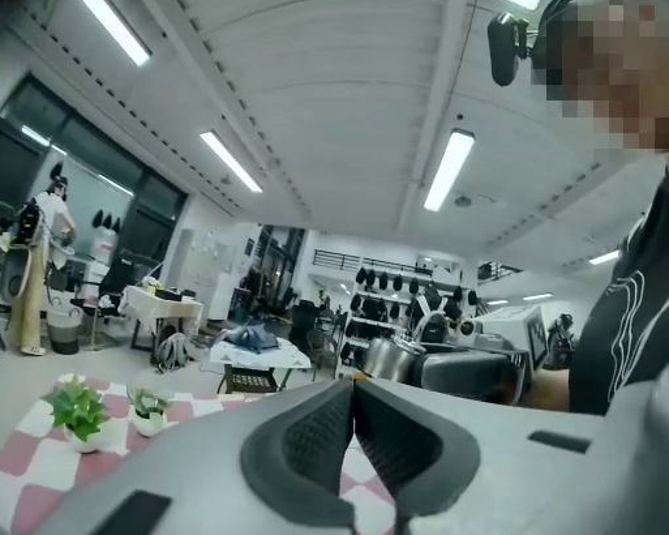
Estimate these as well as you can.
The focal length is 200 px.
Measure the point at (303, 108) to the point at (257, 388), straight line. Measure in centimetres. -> Roughly 262.0 cm
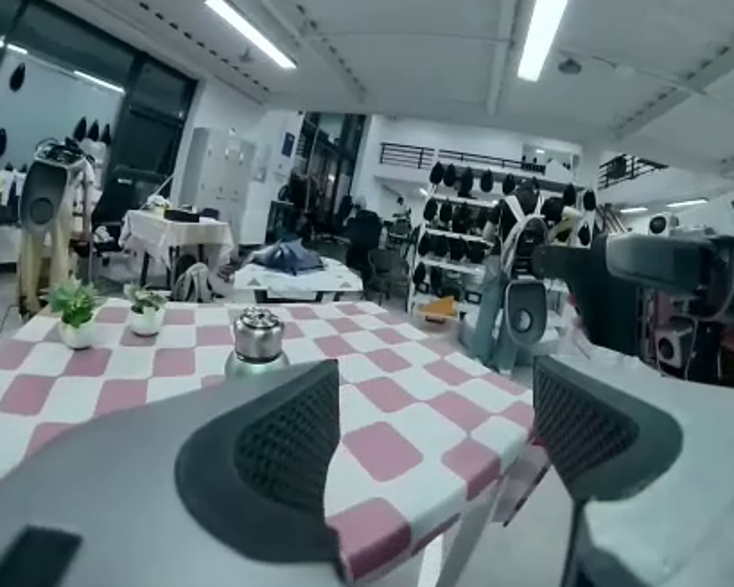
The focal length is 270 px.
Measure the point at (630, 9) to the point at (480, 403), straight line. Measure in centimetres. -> Roughly 258.4 cm
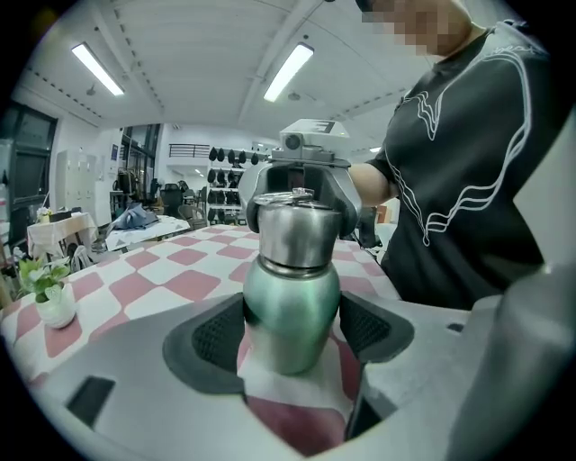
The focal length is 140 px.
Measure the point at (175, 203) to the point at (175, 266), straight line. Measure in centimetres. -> Roughly 301.9 cm
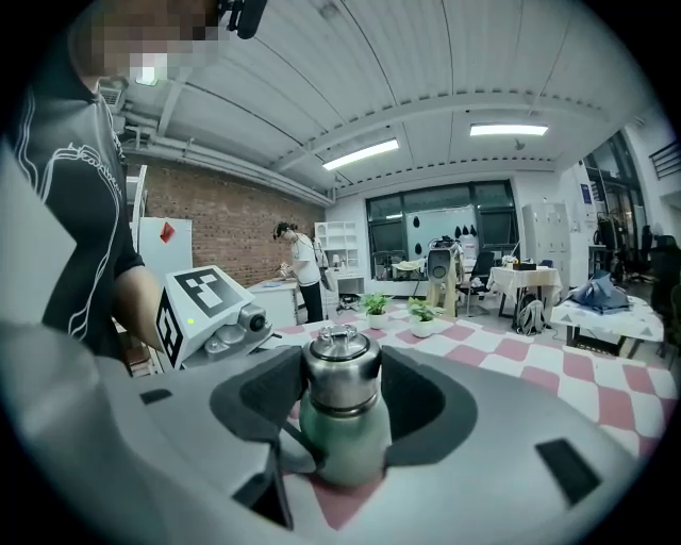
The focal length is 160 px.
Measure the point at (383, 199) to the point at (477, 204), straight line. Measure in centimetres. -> Roughly 222.9 cm
